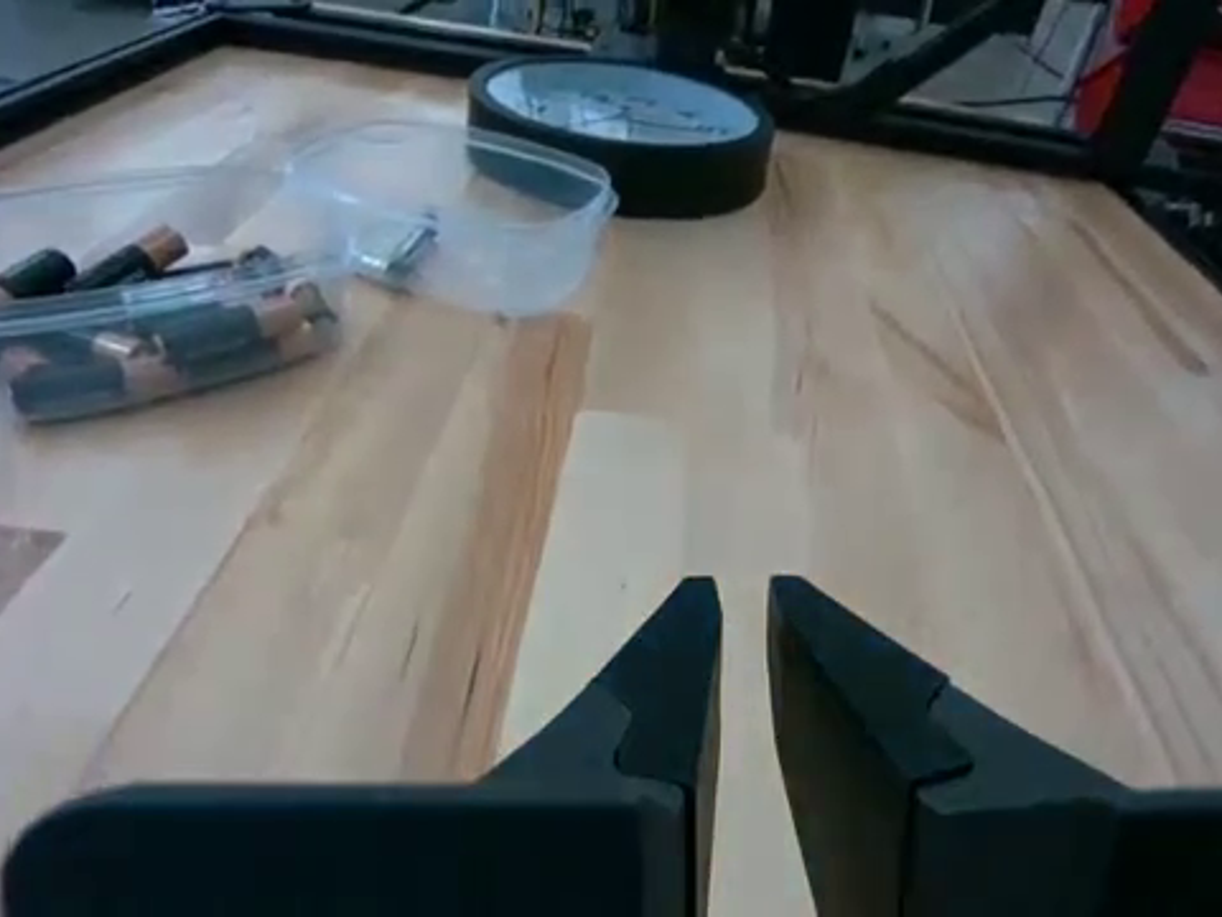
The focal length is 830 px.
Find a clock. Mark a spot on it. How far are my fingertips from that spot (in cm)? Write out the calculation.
Where the fingertips would meet: pixel (745, 613), depth ≈ 11.0 cm
Clock: pixel (625, 126), depth ≈ 48.5 cm
Forward = object depth − fingertip depth = 48.5 − 11.0 = 37.5 cm
Right of the fingertips ≈ -3.6 cm
Down from the fingertips ≈ -22.1 cm
Distance = √(forward² + right² + down²) = √(37.5² + (-3.6)² + (-22.1)²) = 43.7 cm
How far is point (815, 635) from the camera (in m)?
0.09
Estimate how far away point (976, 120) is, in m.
0.67
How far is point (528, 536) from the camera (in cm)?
26.1
